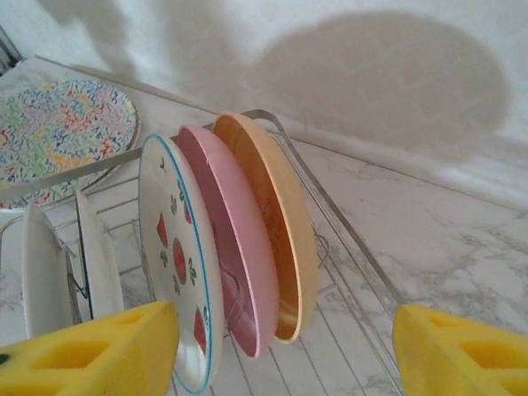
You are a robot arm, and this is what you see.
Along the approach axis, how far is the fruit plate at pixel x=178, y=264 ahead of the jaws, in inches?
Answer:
6.9
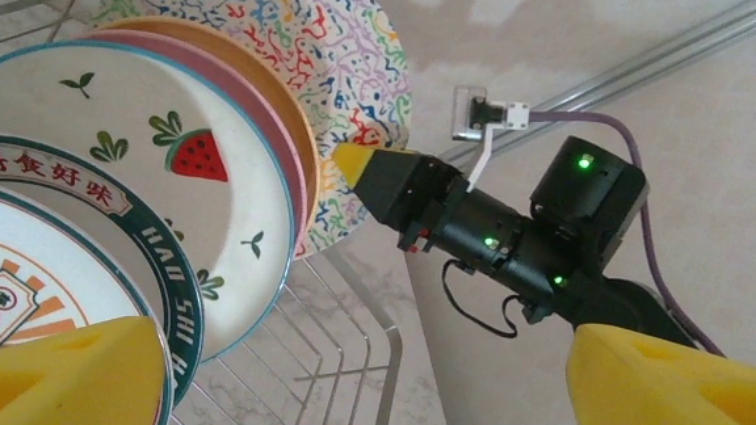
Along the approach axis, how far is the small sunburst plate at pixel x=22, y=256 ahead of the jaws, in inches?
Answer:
3.8
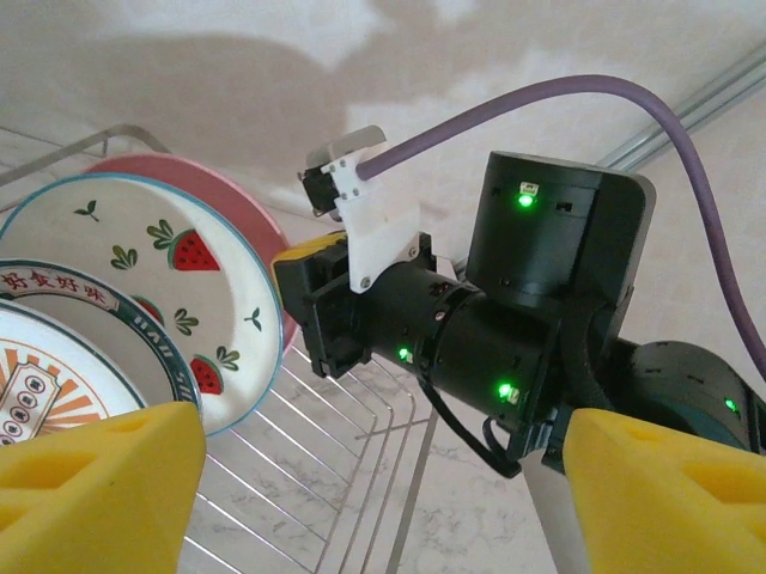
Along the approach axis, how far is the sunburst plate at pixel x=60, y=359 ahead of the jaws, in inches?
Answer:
4.7
